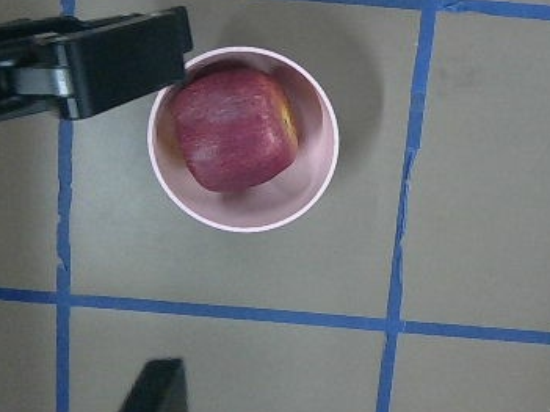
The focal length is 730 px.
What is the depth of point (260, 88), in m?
0.447
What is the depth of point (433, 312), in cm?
53.7
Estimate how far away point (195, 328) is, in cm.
54.1
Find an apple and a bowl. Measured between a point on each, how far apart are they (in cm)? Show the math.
Apple: pixel (237, 132), depth ~ 44.6 cm
Bowl: pixel (275, 202), depth ~ 48.5 cm
Offset across the image ~ 5.2 cm
Depth offset = 48.5 - 44.6 = 3.9 cm
Total distance = sqrt(offset across the image**2 + depth offset**2) = sqrt(5.2**2 + 3.9**2) = 6.5 cm
